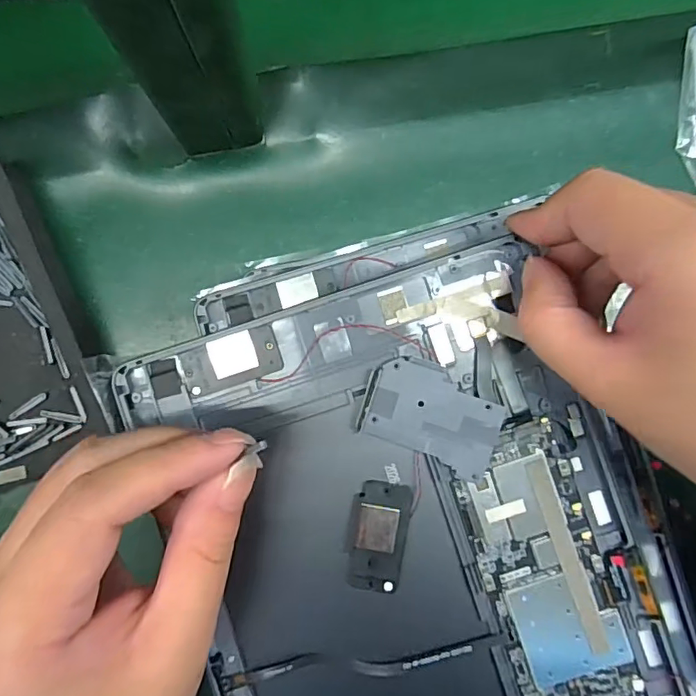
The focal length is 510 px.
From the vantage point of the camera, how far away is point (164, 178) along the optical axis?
0.874 ft

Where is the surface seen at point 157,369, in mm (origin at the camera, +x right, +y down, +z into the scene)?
(-73, 8, 195)

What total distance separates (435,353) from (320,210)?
0.120 m

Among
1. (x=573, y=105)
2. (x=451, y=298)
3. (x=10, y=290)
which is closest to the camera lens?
(x=451, y=298)

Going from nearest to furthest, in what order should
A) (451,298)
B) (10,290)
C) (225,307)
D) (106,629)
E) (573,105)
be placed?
(106,629), (451,298), (225,307), (10,290), (573,105)

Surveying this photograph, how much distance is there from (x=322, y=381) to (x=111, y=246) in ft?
0.502

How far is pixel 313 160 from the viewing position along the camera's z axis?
270 mm

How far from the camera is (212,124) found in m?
0.234

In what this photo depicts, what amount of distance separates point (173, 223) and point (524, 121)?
0.651 ft

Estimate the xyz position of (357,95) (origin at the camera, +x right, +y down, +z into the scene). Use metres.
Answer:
(0.005, -0.136, 0.270)

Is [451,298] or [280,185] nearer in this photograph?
[451,298]

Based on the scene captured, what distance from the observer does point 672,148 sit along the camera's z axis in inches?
11.19

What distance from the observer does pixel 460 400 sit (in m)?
0.194

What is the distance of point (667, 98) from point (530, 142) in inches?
3.23

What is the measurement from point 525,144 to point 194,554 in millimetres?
255

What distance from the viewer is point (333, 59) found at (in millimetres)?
277

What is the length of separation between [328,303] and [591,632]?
157 millimetres

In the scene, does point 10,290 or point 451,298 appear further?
point 10,290

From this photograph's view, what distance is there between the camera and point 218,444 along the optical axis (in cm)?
14.7

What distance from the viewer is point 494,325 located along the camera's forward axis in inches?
7.81

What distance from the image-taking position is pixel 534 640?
0.663 feet

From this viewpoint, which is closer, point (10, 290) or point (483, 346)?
point (483, 346)

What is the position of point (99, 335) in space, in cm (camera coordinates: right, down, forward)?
(-13.1, -0.7, 26.6)
